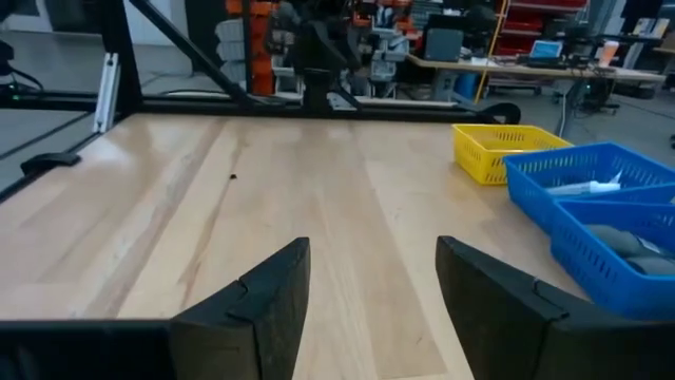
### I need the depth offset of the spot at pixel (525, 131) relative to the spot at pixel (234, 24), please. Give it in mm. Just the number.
-2054

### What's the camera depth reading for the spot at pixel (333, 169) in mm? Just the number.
495

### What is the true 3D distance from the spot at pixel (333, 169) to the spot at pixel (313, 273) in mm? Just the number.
219

